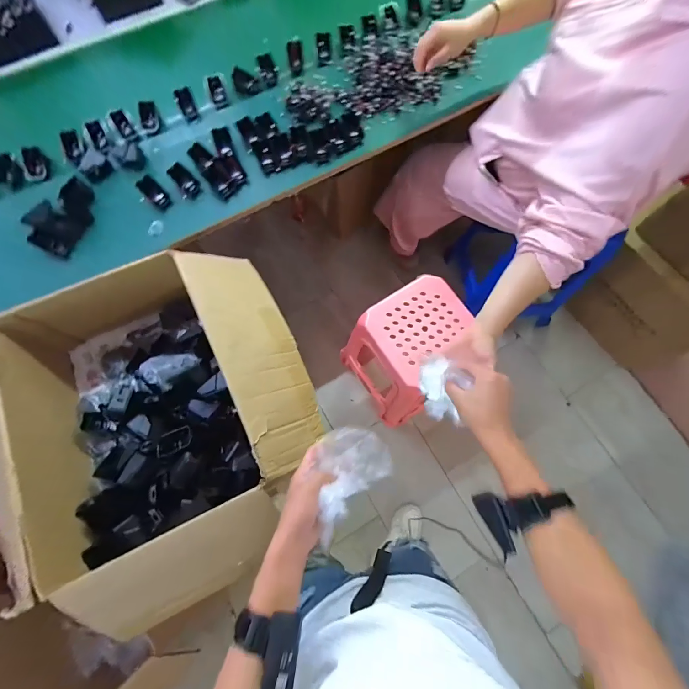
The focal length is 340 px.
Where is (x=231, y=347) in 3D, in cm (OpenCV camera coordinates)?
(-21.4, 0.6, 64.1)

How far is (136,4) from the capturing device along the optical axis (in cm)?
94.8

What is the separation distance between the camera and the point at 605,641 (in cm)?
31.2

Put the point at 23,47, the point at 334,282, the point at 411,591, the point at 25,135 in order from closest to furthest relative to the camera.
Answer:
the point at 411,591
the point at 23,47
the point at 25,135
the point at 334,282

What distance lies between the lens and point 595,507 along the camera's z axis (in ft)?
4.243

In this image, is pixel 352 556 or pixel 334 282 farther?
pixel 334 282

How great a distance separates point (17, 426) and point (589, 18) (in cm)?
139.6

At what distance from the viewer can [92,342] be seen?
811mm

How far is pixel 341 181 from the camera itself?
1438 millimetres

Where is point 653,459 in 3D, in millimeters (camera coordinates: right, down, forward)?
(1175, 437, 1291)

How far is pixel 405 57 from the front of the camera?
2.858 ft

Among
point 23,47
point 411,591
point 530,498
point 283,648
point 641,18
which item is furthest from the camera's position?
point 23,47

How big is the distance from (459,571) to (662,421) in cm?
97.3

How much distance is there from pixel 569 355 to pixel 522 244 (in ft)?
2.879

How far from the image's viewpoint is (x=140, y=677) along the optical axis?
0.877 metres

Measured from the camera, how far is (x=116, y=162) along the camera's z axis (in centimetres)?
79.5

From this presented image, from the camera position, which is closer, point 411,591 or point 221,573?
point 411,591

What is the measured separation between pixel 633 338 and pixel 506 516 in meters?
1.312

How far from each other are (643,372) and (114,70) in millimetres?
2135

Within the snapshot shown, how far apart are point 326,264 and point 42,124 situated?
1.040 metres

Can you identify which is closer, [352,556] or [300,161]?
[300,161]

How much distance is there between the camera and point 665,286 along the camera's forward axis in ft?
3.728

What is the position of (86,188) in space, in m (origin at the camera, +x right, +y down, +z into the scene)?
(-0.583, -0.353, 0.767)
